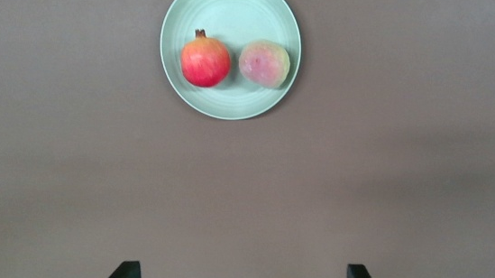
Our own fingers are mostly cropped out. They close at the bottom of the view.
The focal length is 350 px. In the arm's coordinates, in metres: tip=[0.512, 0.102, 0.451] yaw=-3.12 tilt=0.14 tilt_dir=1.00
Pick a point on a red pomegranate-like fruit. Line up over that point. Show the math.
Red pomegranate-like fruit: pixel (205, 58)
Going straight down, the gripper lands at: (281, 116)
Gap right in the picture ≈ -0.111 m
Gap up in the picture ≈ 0.100 m
Picture right, in the arm's axes = (cos(yaw), sin(yaw)) = (cos(-3.12), sin(-3.12)) = (-1.000, -0.022)
Picture up, in the arm's axes = (-sin(yaw), cos(yaw)) = (0.022, -1.000)
Move = gap right * picture right + gap up * picture up = -0.111 * (-1.000, -0.022) + 0.100 * (0.022, -1.000) = (0.113, -0.098) m
Goal = tip + move = (0.512, 0.102) + (0.113, -0.098) = (0.625, 0.004) m
Length of the move = sqrt(0.113^2 + (-0.098)^2) = 0.150 m
Already lined up (within 0.02 m)? 0.150 >= 0.02, so no
